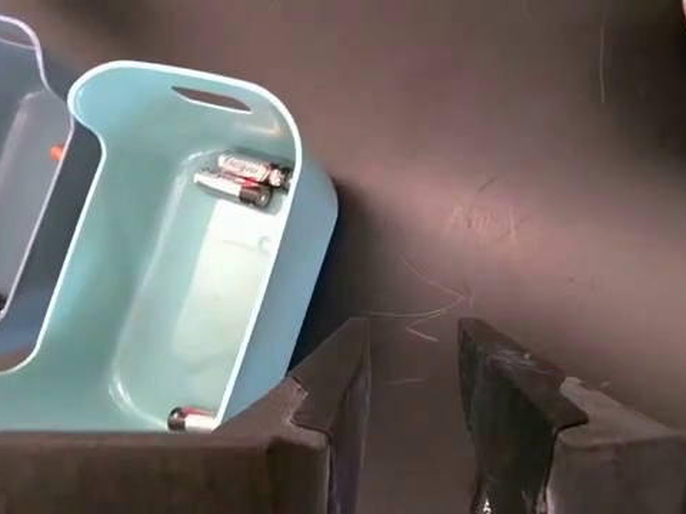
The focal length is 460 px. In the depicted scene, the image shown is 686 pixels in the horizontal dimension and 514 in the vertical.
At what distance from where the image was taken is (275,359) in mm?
225

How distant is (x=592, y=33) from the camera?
23.0 cm

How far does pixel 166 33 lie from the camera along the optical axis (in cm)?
33.6

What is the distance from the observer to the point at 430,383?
23.5cm

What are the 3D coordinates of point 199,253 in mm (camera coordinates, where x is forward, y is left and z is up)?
(295, 89, 2)

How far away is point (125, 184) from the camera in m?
0.279

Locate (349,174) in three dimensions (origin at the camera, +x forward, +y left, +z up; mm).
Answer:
(269, -4, 47)

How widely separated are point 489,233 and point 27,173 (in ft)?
1.112

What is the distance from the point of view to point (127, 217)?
0.287 metres

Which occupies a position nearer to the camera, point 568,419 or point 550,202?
point 568,419

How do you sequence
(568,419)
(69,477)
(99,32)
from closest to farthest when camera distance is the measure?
(69,477) → (568,419) → (99,32)

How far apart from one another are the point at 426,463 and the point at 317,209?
138 mm

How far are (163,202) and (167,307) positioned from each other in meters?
0.067

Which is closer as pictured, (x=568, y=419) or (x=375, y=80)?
(x=568, y=419)

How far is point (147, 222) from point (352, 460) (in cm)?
25.9

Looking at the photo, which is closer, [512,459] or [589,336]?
[512,459]

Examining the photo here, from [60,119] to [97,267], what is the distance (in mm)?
147

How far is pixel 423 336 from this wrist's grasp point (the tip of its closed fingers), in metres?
0.136

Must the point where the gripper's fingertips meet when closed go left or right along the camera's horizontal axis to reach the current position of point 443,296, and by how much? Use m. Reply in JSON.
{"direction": "right", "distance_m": 0.037}

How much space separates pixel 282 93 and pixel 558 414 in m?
0.272

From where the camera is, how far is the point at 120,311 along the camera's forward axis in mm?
300

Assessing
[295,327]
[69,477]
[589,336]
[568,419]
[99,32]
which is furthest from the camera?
[99,32]

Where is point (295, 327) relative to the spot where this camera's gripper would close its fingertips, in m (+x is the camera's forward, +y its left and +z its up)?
(0.134, 0.040, -0.017)

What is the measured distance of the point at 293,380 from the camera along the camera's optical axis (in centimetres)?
7.4

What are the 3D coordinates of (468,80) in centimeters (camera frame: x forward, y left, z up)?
(25.1, -6.8, 9.6)

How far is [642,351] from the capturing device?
0.203 m

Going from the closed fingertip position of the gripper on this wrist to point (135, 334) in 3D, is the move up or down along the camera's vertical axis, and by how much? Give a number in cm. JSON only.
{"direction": "down", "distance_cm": 3.0}
